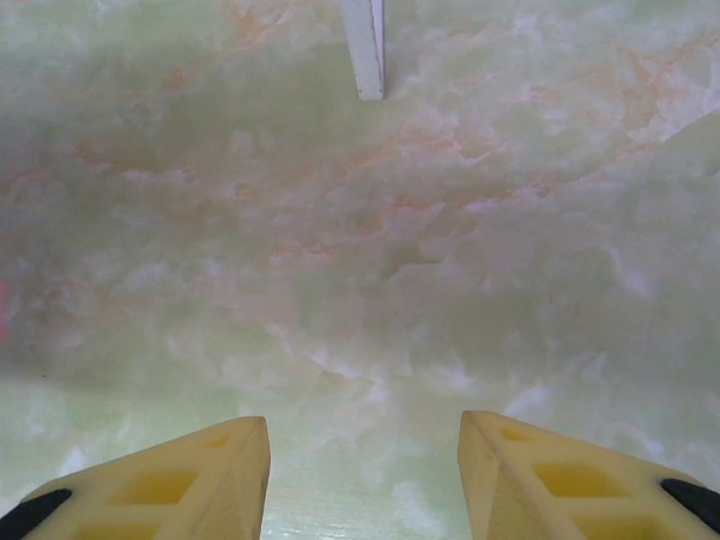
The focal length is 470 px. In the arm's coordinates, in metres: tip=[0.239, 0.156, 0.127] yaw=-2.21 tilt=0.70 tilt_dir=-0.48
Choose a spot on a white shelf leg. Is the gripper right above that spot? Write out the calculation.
White shelf leg: at (362, 25)
Going straight down, the gripper lands at: (400, 401)
Error right in the picture ≈ -0.004 m
Error up in the picture ≈ 0.143 m
Picture right, in the arm's axes = (cos(yaw), sin(yaw)) = (cos(-2.21), sin(-2.21)) = (-0.597, -0.803)
Picture up, in the arm's axes = (-sin(yaw), cos(yaw)) = (0.803, -0.597)
Move = error right · picture right + error up · picture up = -0.004 · (-0.597, -0.803) + 0.143 · (0.803, -0.597) = (0.117, -0.082) m
New position = tip + move = (0.239, 0.156) + (0.117, -0.082) = (0.356, 0.074) m
Length of the move = √(0.117² + (-0.082)²) = 0.143 m
Lined up (within 0.02 m)? 0.143 ≥ 0.02, so no
